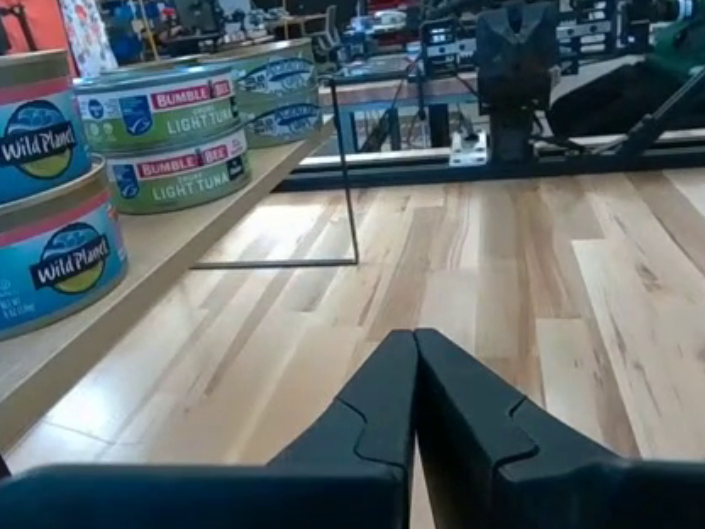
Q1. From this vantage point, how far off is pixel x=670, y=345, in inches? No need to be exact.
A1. about 14 inches

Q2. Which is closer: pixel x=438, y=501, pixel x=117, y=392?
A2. pixel x=438, y=501

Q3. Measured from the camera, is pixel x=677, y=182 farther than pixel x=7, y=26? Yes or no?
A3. no

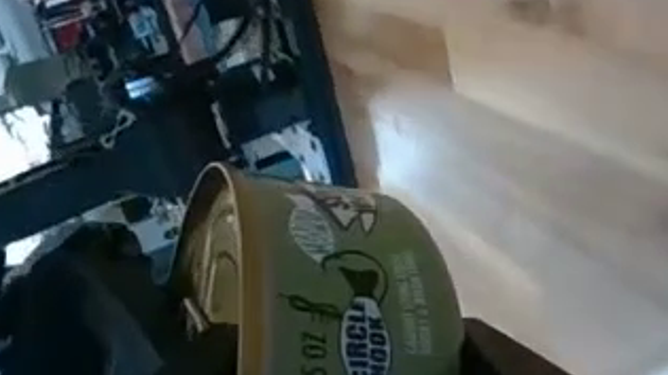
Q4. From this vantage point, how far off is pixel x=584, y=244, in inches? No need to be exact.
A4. about 11 inches

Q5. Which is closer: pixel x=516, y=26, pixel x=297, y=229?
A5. pixel x=297, y=229

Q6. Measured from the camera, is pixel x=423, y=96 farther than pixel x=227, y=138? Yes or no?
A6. no

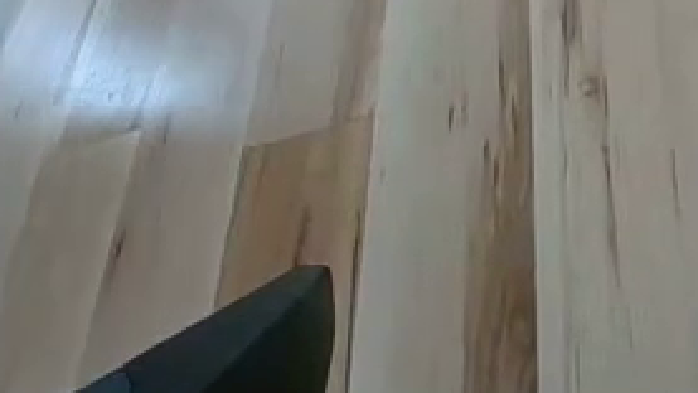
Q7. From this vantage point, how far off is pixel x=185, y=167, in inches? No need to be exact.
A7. about 10 inches

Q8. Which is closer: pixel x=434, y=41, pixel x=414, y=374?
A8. pixel x=414, y=374

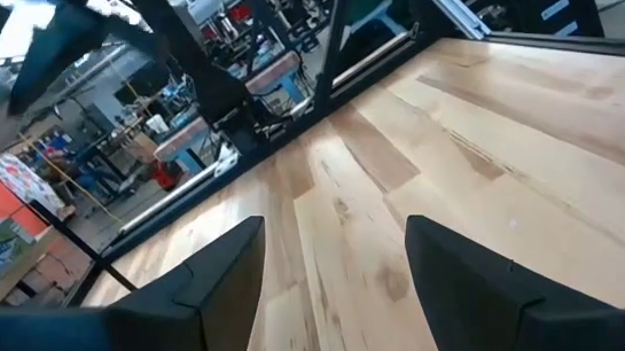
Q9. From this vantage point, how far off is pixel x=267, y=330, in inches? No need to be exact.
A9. about 12 inches

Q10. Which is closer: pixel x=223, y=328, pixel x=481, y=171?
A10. pixel x=223, y=328

